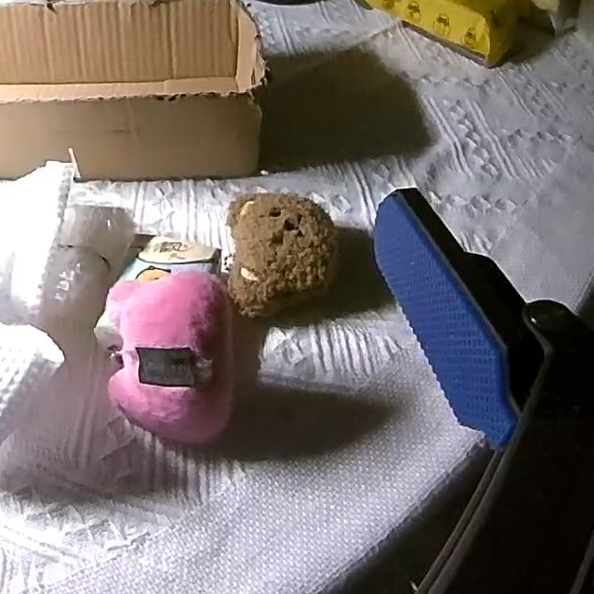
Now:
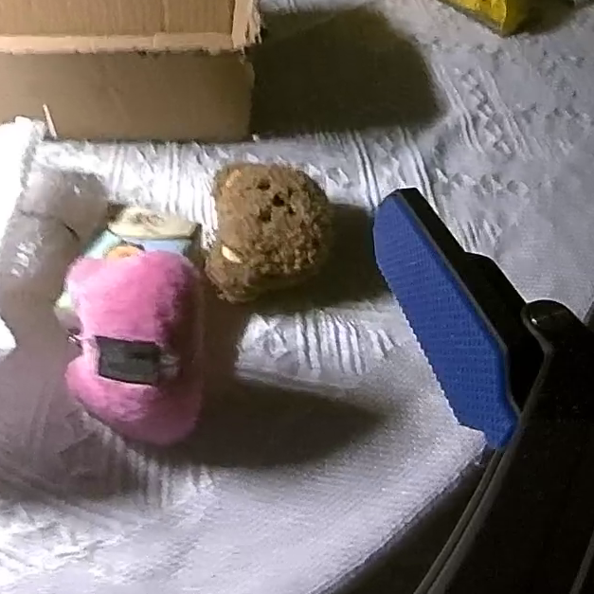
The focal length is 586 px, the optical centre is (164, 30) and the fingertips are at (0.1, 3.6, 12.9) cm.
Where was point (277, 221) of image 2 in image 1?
[289, 243]
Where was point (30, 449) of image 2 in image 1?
[78, 457]
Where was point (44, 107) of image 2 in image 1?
[69, 150]
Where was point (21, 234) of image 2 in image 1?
[61, 264]
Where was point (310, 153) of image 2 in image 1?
[314, 183]
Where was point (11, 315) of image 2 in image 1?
[58, 337]
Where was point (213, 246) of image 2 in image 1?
[232, 269]
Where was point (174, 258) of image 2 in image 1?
[203, 275]
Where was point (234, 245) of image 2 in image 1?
[251, 266]
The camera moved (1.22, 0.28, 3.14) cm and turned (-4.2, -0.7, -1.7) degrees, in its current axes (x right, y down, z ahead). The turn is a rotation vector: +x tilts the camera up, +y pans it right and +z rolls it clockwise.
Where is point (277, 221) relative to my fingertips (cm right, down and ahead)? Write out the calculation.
In image 1: (289, 243)
Lens distortion: too large to triangulate
Depth by eye ≈ 23.7 cm
Right of the camera ≈ 4.8 cm
Down from the camera ≈ 8.2 cm
Offset = (right, down, depth) - fingertips = (4.8, 8.2, 23.7) - (0.1, 3.6, 12.9) = (4.7, 4.6, 10.8) cm
If I closed now, would that point be between the fingertips? no
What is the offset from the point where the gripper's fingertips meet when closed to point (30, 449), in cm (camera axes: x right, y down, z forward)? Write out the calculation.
In image 1: (78, 457)
Lens distortion: noticeable, but triangulation still works here
With the camera's turn undone = (78, 457) rotated by (4.2, 0.7, 1.7) degrees = (78, 391)
Shift in y = 391 - 449 = -58 px
Pixels from centre = 391 - 30 = 361 px
Depth = (focal length · move down - pixels from centre · move ahead) / shift = (586 · 0.28 - 361 · 3.14) / (-58) = (164.08 - 1133.54) / (-58) = -969.46 / (-58) = 16.7 cm
Right of the camera ≈ -4.8 cm
Down from the camera ≈ 15.1 cm
Offset = (right, down, depth) - fingertips = (-4.8, 15.1, 16.7) - (0.1, 3.6, 12.9) = (-4.9, 11.5, 3.8) cm
If I closed now, would that point be between the fingertips? no
